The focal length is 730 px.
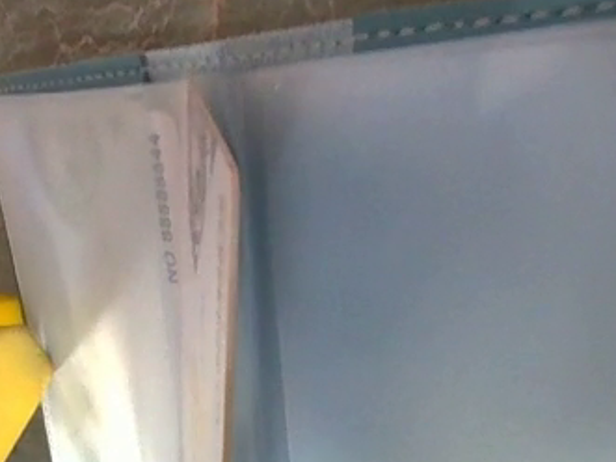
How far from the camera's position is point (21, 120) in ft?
0.500

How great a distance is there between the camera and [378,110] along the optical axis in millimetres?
92

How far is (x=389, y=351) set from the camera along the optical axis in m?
0.097

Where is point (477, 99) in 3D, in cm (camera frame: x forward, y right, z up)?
(8.3, 1.8, 1.4)

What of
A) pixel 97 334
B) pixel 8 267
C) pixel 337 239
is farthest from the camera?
pixel 8 267

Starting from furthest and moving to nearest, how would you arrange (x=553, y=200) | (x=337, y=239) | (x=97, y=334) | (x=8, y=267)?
(x=8, y=267) → (x=97, y=334) → (x=337, y=239) → (x=553, y=200)

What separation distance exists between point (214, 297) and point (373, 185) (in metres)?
0.036

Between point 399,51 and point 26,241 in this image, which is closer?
point 399,51

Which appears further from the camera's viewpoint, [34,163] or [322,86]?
[34,163]

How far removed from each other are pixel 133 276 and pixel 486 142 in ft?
0.246

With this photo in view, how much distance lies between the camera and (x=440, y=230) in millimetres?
89

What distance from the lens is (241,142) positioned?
0.110 meters

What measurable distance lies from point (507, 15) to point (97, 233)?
0.287ft

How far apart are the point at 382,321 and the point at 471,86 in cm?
3.2

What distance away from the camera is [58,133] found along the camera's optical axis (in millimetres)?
143

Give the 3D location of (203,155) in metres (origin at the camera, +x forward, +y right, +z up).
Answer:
(0.114, -0.016, 0.012)

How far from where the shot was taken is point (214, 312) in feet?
0.386

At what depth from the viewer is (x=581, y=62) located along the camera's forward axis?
76 mm

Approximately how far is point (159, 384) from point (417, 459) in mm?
56

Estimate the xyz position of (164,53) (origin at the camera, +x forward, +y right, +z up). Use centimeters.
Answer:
(12.3, -2.4, 3.0)

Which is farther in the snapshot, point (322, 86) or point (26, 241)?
point (26, 241)

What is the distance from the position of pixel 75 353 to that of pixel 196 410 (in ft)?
0.143

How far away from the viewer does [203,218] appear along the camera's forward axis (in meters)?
0.116
